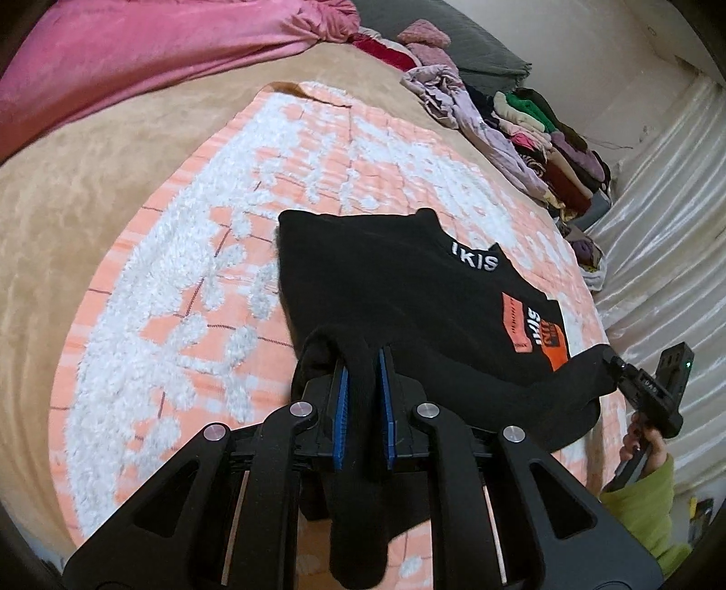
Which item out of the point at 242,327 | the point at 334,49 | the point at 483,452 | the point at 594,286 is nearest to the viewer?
the point at 483,452

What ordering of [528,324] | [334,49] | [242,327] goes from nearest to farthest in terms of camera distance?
[242,327]
[528,324]
[334,49]

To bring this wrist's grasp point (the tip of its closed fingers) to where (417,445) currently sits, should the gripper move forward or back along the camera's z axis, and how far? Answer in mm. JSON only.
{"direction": "back", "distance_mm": 66}

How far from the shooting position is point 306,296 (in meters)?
0.178

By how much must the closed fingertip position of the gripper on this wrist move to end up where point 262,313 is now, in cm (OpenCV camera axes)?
(-6.4, -1.9, 3.9)

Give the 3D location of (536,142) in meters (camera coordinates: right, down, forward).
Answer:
(1.073, -0.910, 1.313)

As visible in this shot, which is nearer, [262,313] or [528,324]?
[262,313]

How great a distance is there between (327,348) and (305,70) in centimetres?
68.3

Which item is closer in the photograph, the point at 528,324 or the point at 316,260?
the point at 316,260

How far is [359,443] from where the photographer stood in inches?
3.69

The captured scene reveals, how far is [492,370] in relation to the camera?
0.701 ft

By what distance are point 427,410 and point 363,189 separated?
0.262 meters

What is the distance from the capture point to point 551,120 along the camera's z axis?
1.285 meters

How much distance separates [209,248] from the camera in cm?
17.2

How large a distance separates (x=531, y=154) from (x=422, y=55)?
2.889 ft

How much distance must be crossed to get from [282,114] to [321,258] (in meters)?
0.263

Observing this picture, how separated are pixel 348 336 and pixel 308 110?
384 millimetres

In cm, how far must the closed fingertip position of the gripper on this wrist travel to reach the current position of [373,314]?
5.5

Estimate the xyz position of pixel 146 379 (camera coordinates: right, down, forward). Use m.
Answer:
(-0.117, 0.049, 0.112)

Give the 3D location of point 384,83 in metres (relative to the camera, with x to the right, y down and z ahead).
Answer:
(0.069, -0.666, 0.725)

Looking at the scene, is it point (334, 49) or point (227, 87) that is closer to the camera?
point (227, 87)

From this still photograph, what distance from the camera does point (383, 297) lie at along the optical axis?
7.44 inches

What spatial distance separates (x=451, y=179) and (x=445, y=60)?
4.528 feet

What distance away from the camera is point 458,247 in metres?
0.297

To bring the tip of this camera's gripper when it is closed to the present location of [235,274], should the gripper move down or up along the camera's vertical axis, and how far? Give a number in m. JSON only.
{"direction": "up", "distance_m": 0.045}

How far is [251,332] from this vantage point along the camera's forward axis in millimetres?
160

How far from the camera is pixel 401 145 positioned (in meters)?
0.434
